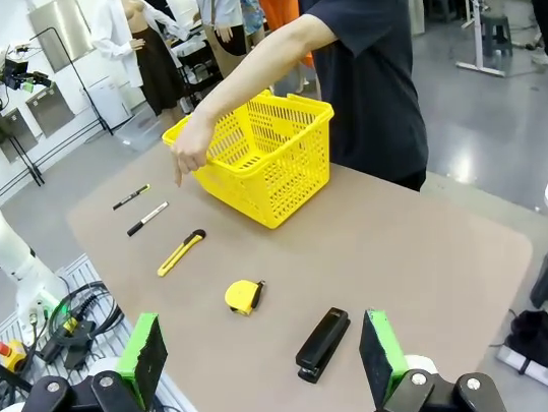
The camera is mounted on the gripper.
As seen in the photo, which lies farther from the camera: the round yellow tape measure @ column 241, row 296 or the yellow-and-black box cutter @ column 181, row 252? the yellow-and-black box cutter
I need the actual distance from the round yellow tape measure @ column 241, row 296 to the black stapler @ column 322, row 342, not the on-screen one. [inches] about 7.4 inches
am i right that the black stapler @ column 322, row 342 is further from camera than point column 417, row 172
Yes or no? no
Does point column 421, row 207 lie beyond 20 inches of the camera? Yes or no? yes
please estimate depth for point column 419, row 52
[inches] about 139.6 inches
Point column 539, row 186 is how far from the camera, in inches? about 71.5 inches
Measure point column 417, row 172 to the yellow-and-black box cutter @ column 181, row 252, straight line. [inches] about 26.3 inches
